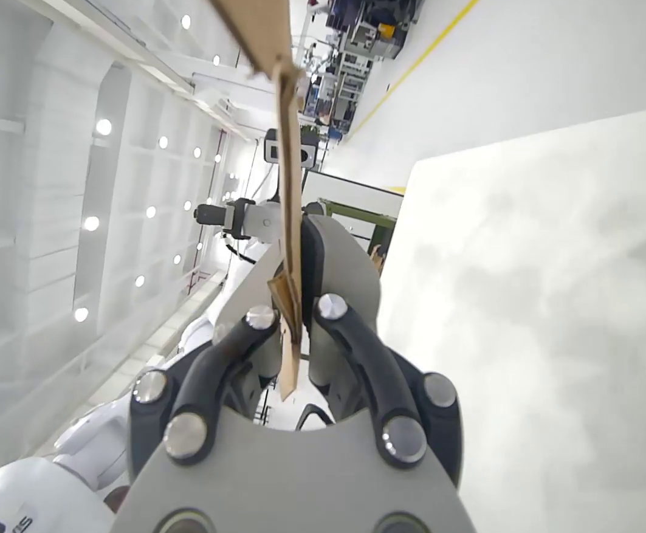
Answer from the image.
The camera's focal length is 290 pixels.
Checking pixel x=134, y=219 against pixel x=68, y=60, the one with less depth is pixel x=68, y=60.
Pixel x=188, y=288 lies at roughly 7.46 m from the camera.
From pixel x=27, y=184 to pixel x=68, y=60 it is 1.79 m.
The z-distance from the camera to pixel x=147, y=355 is 5.88 m.
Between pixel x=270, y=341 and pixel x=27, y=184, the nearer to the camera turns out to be pixel x=270, y=341.
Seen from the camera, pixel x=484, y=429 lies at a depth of 0.33 m.
